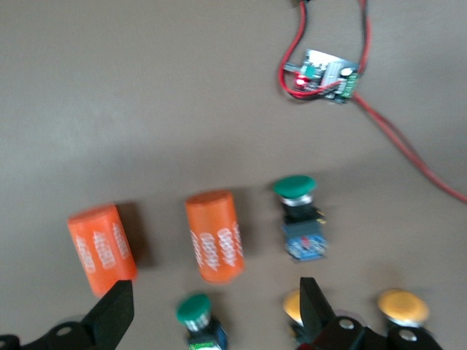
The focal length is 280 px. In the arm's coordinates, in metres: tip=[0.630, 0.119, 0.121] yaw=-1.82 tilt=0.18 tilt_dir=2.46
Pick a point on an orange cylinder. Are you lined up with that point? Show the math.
Orange cylinder: pixel (216, 240)
Where the gripper would land: (232, 218)
Error right in the image ~ -0.014 m
Error up in the image ~ -0.018 m
Image right, in the arm's axes = (cos(yaw), sin(yaw)) = (cos(-1.82), sin(-1.82)) = (-0.247, -0.969)
Image up, in the arm's axes = (-sin(yaw), cos(yaw)) = (0.969, -0.247)
Move = error right * image right + error up * image up = -0.014 * (-0.247, -0.969) + (-0.018) * (0.969, -0.247) = (-0.014, 0.018) m
Goal = tip + move = (0.630, 0.119) + (-0.014, 0.018) = (0.616, 0.137) m
Length of the move = sqrt((-0.014)**2 + 0.018**2) = 0.023 m
Lined up (within 0.02 m)? 0.023 >= 0.02, so no
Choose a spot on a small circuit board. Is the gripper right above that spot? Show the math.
Small circuit board: pixel (322, 69)
Where the gripper would land: (232, 218)
Error right in the image ~ 0.079 m
Error up in the image ~ 0.131 m
Image right, in the arm's axes = (cos(yaw), sin(yaw)) = (cos(-1.82), sin(-1.82)) = (-0.247, -0.969)
Image up, in the arm's axes = (-sin(yaw), cos(yaw)) = (0.969, -0.247)
Move = error right * image right + error up * image up = 0.079 * (-0.247, -0.969) + 0.131 * (0.969, -0.247) = (0.107, -0.109) m
Goal = tip + move = (0.630, 0.119) + (0.107, -0.109) = (0.737, 0.010) m
Length of the move = sqrt(0.107**2 + (-0.109)**2) = 0.153 m
Lined up (within 0.02 m)? 0.153 >= 0.02, so no
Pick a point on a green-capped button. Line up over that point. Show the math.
Green-capped button: pixel (295, 186)
Where the gripper would land: (232, 218)
Error right in the image ~ 0.058 m
Error up in the image ~ 0.028 m
Image right, in the arm's axes = (cos(yaw), sin(yaw)) = (cos(-1.82), sin(-1.82)) = (-0.247, -0.969)
Image up, in the arm's axes = (-sin(yaw), cos(yaw)) = (0.969, -0.247)
Move = error right * image right + error up * image up = 0.058 * (-0.247, -0.969) + 0.028 * (0.969, -0.247) = (0.013, -0.063) m
Goal = tip + move = (0.630, 0.119) + (0.013, -0.063) = (0.643, 0.056) m
Length of the move = sqrt(0.013**2 + (-0.063)**2) = 0.064 m
Lined up before moving (within 0.02 m)? 0.064 >= 0.02, so no
